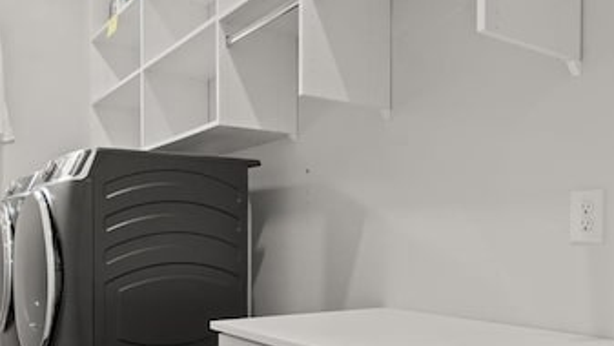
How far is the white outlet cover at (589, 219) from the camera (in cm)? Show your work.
Opposite edges: (587, 189), (586, 243)
Real span ≈ 11.7 cm
Span in the image = √((587 − 586)² + (243 − 189)²) = 54 px
Focal length ≈ 620 px
Distance = focal length × real span ÷ span in the image = 620 × 11.7 ÷ 54 = 134.3 cm
